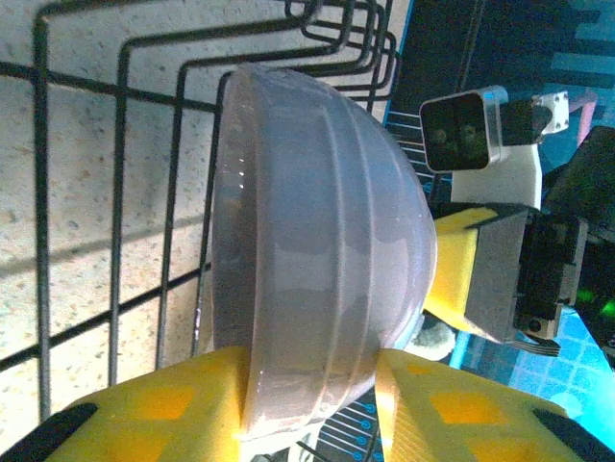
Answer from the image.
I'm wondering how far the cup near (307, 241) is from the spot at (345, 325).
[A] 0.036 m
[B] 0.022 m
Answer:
[B]
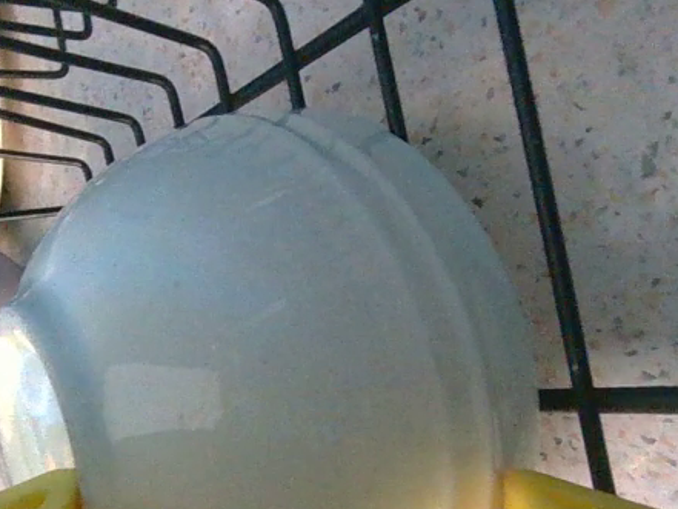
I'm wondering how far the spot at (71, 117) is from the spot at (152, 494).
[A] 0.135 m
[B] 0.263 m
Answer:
[B]
